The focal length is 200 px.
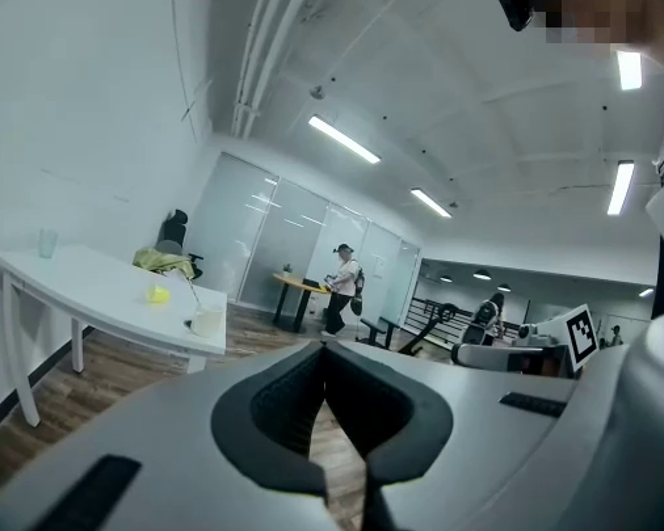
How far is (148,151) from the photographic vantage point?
1.033m

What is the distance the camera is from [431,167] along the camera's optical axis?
136.81 inches

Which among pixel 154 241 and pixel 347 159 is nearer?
pixel 154 241

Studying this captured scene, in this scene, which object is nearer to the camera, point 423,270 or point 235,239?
point 235,239

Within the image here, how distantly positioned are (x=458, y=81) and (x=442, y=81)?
20.0cm

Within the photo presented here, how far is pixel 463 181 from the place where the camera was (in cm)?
361.8

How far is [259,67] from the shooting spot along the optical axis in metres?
1.323

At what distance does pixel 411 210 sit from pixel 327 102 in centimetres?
322.5

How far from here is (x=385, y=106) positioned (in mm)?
2442

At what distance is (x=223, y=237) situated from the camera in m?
2.771

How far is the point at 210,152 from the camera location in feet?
8.065

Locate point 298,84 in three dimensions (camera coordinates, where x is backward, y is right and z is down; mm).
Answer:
(-2128, -449, -2563)

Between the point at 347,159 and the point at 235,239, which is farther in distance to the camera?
the point at 347,159

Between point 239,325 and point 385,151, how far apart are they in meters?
3.751

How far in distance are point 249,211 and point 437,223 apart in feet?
14.790

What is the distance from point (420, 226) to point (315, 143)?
11.037 ft

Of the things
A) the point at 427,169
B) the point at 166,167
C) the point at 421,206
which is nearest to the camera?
the point at 166,167

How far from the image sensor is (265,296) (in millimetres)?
3181

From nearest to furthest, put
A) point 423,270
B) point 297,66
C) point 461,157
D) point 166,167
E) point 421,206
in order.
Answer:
point 166,167, point 297,66, point 461,157, point 421,206, point 423,270

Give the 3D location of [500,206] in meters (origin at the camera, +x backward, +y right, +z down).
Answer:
(-3.583, 3.792, -1.234)

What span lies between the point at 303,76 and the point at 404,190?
10.954 ft

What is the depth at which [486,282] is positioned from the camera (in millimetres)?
4854

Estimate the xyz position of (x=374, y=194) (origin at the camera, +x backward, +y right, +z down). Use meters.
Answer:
(-4.088, 0.939, -1.529)
